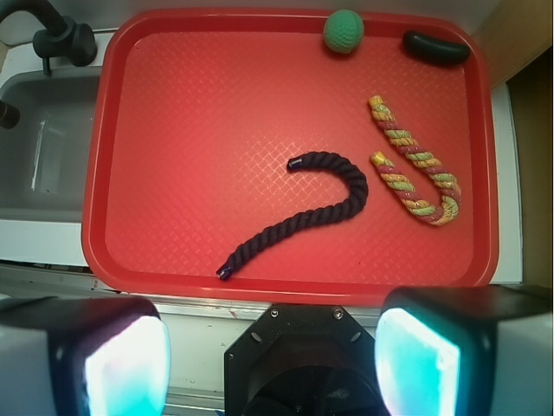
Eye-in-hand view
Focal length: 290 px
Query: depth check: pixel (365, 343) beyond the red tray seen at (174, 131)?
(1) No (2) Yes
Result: (1)
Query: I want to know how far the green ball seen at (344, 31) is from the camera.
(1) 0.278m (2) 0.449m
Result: (1)
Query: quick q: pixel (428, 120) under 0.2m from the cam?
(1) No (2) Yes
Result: (1)
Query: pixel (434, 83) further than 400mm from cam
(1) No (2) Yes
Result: (1)
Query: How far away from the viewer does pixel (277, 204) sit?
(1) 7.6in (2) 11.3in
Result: (2)
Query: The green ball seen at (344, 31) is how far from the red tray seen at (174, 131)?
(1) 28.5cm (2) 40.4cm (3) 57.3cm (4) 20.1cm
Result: (4)
